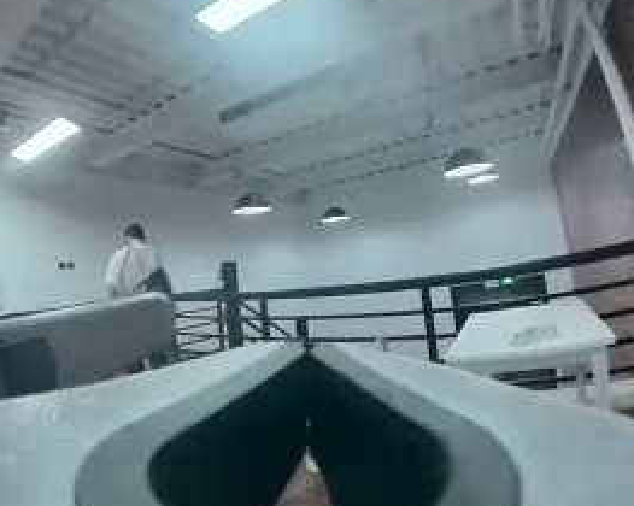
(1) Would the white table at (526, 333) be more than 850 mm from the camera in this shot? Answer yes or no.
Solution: yes
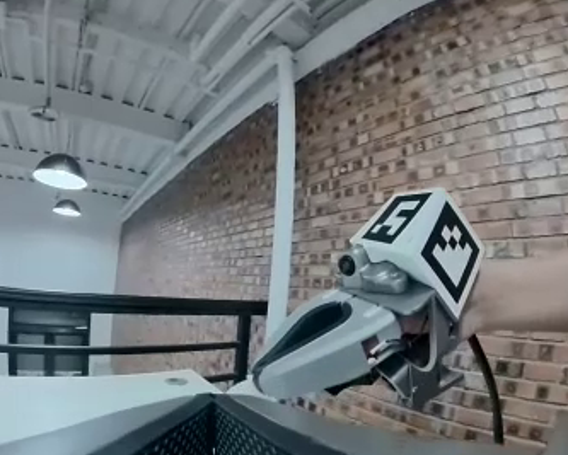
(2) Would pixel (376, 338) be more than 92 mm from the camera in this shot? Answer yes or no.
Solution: yes
